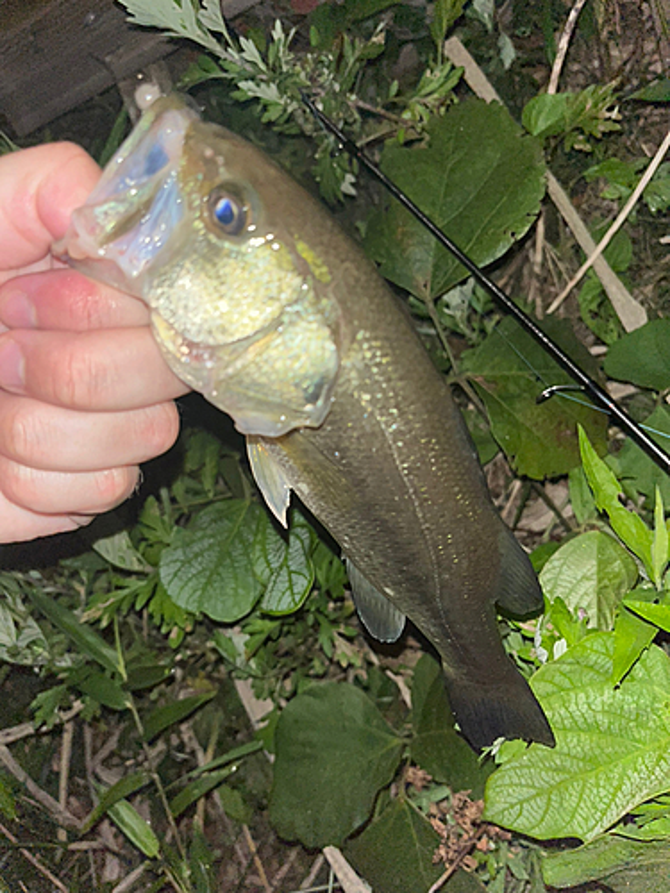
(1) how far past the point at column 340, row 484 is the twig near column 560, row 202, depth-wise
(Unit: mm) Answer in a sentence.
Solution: Seen from the camera, the twig near column 560, row 202 lies further off than the point at column 340, row 484 by about 138 millimeters.
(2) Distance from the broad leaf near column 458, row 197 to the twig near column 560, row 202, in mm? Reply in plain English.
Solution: Straight-line distance, the twig near column 560, row 202 to the broad leaf near column 458, row 197: 49 millimeters.
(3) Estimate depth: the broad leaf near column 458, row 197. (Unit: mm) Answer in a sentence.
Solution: Measured from the camera, the broad leaf near column 458, row 197 is 476 millimeters away.
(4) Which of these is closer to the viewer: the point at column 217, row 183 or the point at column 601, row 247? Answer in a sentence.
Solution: Between the point at column 217, row 183 and the point at column 601, row 247, the one more in the foreground is the point at column 217, row 183.
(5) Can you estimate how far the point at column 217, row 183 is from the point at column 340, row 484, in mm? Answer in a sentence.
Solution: Between the point at column 340, row 484 and the point at column 217, row 183, the distance is 96 millimeters.
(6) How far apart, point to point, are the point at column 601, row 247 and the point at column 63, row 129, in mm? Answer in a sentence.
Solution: Measured point to point, the point at column 601, row 247 and the point at column 63, row 129 are 217 millimeters apart.
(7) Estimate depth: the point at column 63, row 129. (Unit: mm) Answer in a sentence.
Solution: In this image, the depth of the point at column 63, row 129 is roughly 453 millimeters.
